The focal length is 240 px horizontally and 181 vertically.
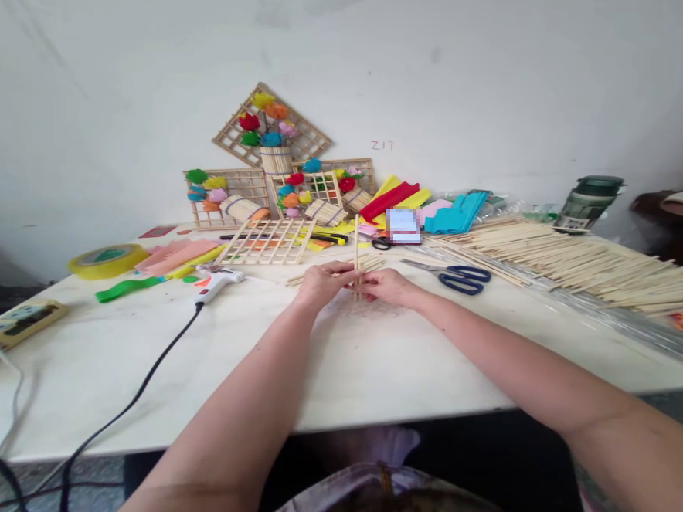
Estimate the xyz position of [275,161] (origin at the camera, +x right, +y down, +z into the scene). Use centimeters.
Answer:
(-17.2, -33.3, 64.0)

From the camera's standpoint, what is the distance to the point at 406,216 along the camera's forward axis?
0.62 meters

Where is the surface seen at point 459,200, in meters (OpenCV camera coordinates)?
(0.360, -0.225, 0.699)

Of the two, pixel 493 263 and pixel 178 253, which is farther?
pixel 178 253

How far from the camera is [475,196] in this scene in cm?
67.1

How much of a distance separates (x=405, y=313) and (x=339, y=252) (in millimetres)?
244

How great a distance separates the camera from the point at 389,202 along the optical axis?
0.64m

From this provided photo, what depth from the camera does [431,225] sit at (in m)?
0.61

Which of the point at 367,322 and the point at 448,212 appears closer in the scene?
the point at 367,322

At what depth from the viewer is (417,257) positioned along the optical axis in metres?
0.51

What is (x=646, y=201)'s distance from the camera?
31.33 inches

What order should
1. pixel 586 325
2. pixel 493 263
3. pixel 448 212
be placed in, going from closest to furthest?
pixel 586 325
pixel 493 263
pixel 448 212

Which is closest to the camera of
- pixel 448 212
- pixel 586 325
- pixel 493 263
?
pixel 586 325

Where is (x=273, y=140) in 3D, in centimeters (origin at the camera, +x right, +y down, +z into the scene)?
(-16.7, -38.6, 60.3)

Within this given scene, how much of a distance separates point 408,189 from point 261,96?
469mm

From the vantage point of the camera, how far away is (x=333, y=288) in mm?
339

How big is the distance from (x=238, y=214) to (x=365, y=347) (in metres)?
0.58

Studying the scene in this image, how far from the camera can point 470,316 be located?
0.29 meters

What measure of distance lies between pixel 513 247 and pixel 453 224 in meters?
0.15

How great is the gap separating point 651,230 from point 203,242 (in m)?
1.64

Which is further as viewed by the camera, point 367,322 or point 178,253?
point 178,253

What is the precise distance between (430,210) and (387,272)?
15.69 inches

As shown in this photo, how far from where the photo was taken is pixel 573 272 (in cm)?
40.0
